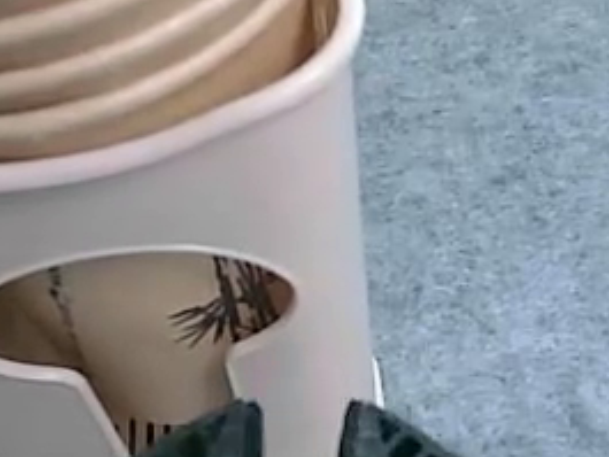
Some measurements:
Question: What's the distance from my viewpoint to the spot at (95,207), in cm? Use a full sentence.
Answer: From where the picture was taken, the spot at (95,207) is about 13.1 centimeters away.

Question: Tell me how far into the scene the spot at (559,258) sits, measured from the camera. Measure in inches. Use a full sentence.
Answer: In this image, the depth of the spot at (559,258) is roughly 12.1 inches.

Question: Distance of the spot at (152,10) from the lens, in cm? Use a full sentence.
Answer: In this image, the depth of the spot at (152,10) is roughly 11.5 centimeters.

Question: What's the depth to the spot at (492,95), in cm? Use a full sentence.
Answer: From the viewpoint of this photo, the spot at (492,95) is 36.2 centimeters away.

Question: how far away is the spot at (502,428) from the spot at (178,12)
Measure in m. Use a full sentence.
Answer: Taking depth into account, the spot at (178,12) and the spot at (502,428) are 0.181 meters apart.

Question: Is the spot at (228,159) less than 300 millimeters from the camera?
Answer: Yep.

